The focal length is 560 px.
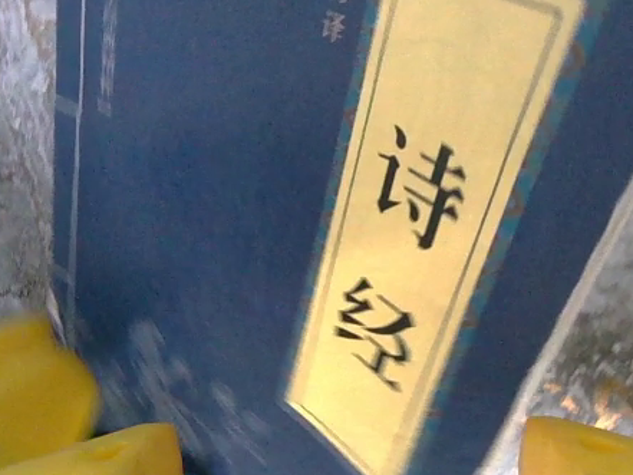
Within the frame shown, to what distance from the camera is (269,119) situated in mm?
111

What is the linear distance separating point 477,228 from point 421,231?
1.0 centimetres

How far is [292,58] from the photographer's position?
104mm

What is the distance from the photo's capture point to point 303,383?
12.4cm

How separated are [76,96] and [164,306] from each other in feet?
0.19

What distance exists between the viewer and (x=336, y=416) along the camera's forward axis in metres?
0.12

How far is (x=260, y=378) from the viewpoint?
0.13 metres

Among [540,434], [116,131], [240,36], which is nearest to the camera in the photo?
[540,434]

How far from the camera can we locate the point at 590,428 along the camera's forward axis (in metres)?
0.08

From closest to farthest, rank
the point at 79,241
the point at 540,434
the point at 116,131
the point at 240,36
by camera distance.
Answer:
1. the point at 540,434
2. the point at 240,36
3. the point at 116,131
4. the point at 79,241

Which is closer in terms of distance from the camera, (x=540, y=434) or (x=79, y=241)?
(x=540, y=434)

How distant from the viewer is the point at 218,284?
13.1cm

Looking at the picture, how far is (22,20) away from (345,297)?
0.12 m

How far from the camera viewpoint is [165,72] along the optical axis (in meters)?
0.12

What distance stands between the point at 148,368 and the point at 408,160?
0.10 metres

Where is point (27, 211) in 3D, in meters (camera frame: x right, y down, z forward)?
(-0.093, -0.008, 0.186)

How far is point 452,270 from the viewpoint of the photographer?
0.10 metres

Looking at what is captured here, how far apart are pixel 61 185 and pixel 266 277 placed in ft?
0.25

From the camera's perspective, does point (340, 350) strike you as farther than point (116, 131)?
No

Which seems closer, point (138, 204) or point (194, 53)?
point (194, 53)

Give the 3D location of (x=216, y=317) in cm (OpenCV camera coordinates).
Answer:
(-2.4, 1.9, 13.4)

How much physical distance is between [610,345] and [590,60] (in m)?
0.05

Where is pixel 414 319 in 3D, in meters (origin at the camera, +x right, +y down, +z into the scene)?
(0.019, 0.015, 0.105)
